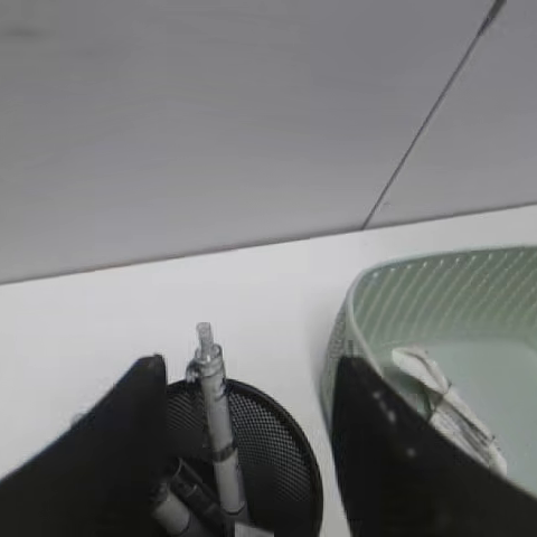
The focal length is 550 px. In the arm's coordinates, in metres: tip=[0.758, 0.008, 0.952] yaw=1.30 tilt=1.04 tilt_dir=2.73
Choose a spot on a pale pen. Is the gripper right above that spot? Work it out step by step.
Pale pen: pixel (218, 437)
Spot straight below the gripper: (176, 509)
Offset right in the picture: about 0.014 m
Offset up in the picture: about 0.026 m
Picture right, in the arm's axes = (cos(yaw), sin(yaw)) = (cos(1.30), sin(1.30)) = (0.267, 0.964)
Picture up, in the arm's axes = (-sin(yaw), cos(yaw)) = (-0.964, 0.267)
Move = offset right * picture right + offset up * picture up = 0.014 * (0.267, 0.964) + 0.026 * (-0.964, 0.267) = (-0.021, 0.020) m
Target = tip + move = (0.758, 0.008) + (-0.021, 0.020) = (0.737, 0.028) m
Distance to move = sqrt((-0.021)^2 + 0.020^2) = 0.029 m
Lined up (within 0.02 m)? 0.029 >= 0.02, so no
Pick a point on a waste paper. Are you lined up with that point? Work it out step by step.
Waste paper: pixel (445, 406)
Spot straight below the gripper: (176, 509)
Offset right in the picture: about 0.160 m
Offset up in the picture: about 0.078 m
Picture right, in the arm's axes = (cos(yaw), sin(yaw)) = (cos(1.30), sin(1.30)) = (0.267, 0.964)
Picture up, in the arm's axes = (-sin(yaw), cos(yaw)) = (-0.964, 0.267)
Move = offset right * picture right + offset up * picture up = 0.160 * (0.267, 0.964) + 0.078 * (-0.964, 0.267) = (-0.032, 0.175) m
Target = tip + move = (0.758, 0.008) + (-0.032, 0.175) = (0.726, 0.183) m
Distance to move = sqrt((-0.032)^2 + 0.175^2) = 0.178 m
Lined up (within 0.02 m)? 0.178 >= 0.02, so no
